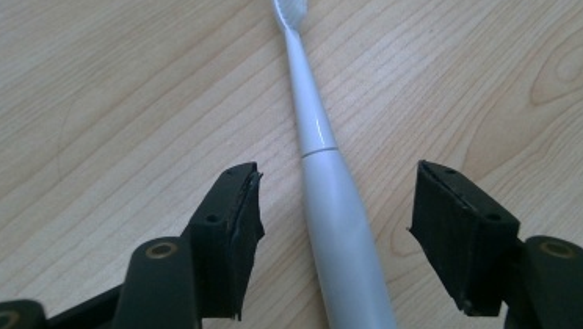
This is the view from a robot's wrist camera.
<question>Please tell me the depth of the spot at pixel x=459, y=193 as seen from the camera. Reply in plain English.</question>
<answer>Somewhere near 78 mm.</answer>
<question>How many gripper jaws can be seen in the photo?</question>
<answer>Two jaws</answer>
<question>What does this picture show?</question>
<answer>A white toothbrush with a thick handle lies on a light wood-grain surface between the black jaws of a gripper.</answer>
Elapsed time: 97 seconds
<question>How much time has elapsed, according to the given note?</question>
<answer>The elapsed time is 97 seconds.</answer>
<question>What's the depth of the toothbrush at x=339, y=216 in this frame? Reply in plain English.</question>
<answer>It's roughly 130 mm from the lens.</answer>
